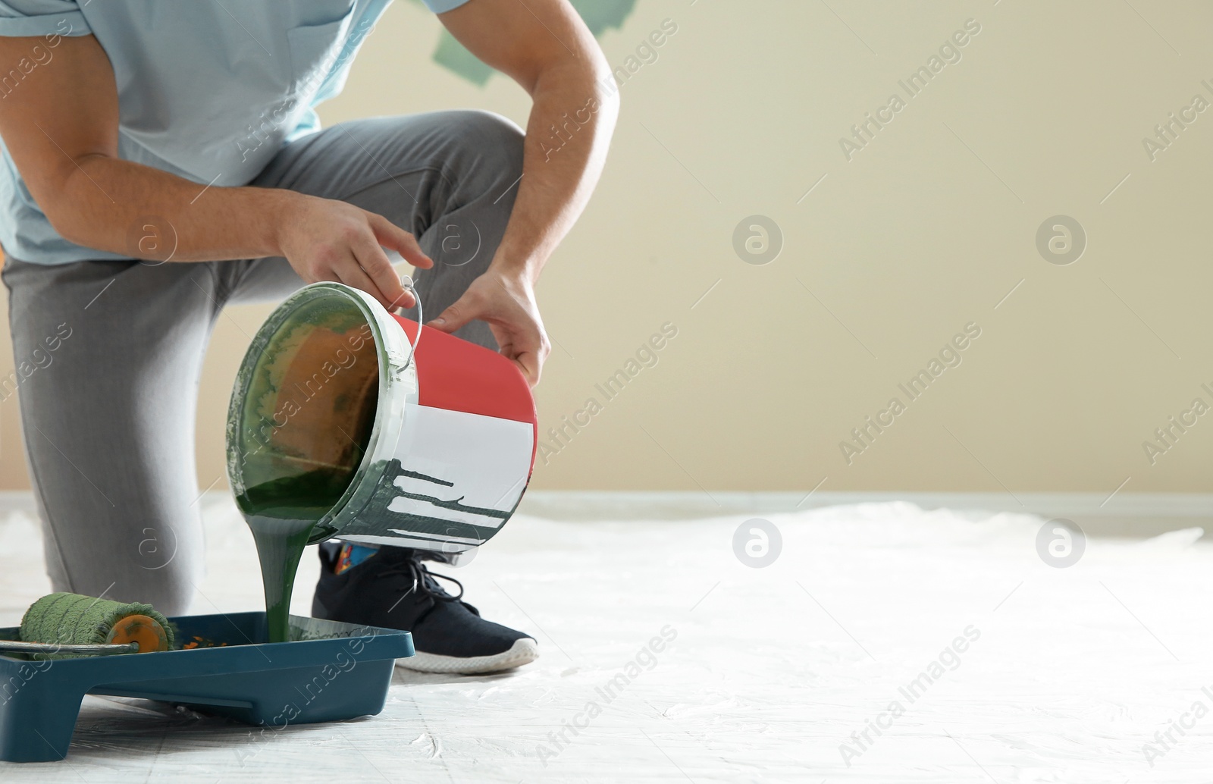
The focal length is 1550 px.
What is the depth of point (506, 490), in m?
1.591
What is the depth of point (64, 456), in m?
1.978
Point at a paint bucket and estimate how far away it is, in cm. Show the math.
Pixel: (380, 424)
Edges: (242, 368), (525, 484)
Size in the image = sqrt((525 - 242)^2 + (484 - 368)^2) = 306 px
True size ≈ 31.4 cm
Depth = focal length * true size / size in the image = 1550 * 31.4 / 306 = 159.1 cm
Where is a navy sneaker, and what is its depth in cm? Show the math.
Pixel: (416, 613)
Edges: (321, 567), (528, 662)
Size in the image = sqrt((528 - 321)^2 + (662 - 567)^2) = 228 px
True size ≈ 26.7 cm
Depth = focal length * true size / size in the image = 1550 * 26.7 / 228 = 181.5 cm
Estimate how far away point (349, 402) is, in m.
1.678
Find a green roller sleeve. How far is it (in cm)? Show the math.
Pixel: (95, 622)
Edges: (23, 618), (173, 630)
Size in the image = sqrt((173 - 23)^2 + (630 - 618)^2) = 150 px
True size ≈ 14.3 cm
Depth = focal length * true size / size in the image = 1550 * 14.3 / 150 = 147.8 cm
